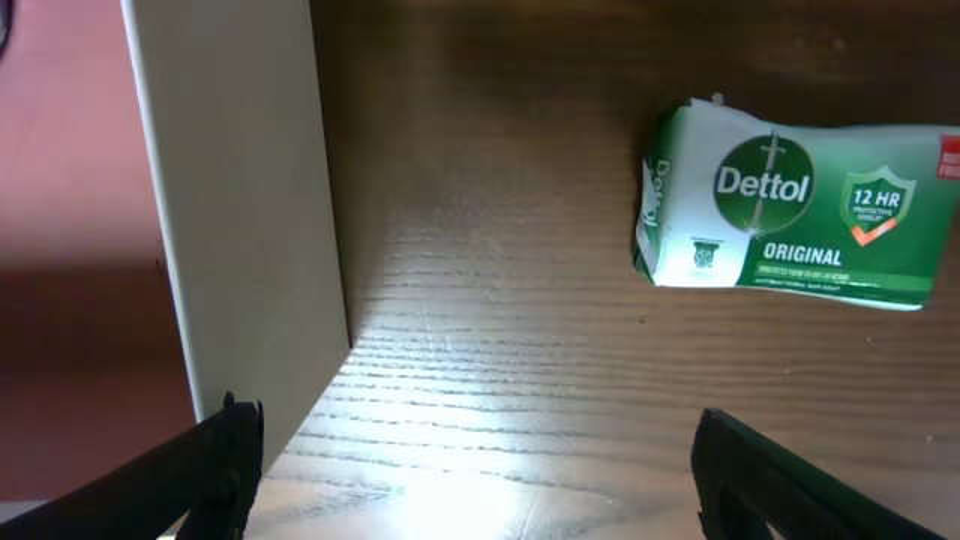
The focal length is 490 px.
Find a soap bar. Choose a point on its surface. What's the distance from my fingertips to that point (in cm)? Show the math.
Where the fingertips would meet: at (474, 446), depth ≈ 9.5 cm
Soap bar: at (795, 212), depth ≈ 13.9 cm
Forward = object depth − fingertip depth = 13.9 − 9.5 = 4.4 cm
Right of the fingertips ≈ 9.2 cm
Down from the fingertips ≈ -5.1 cm
Straight-line distance = √(forward² + right² + down²) = √(4.4² + 9.2² + (-5.1)²) = 11.4 cm
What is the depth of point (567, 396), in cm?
18.5
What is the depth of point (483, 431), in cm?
18.9
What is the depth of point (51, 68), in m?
0.162
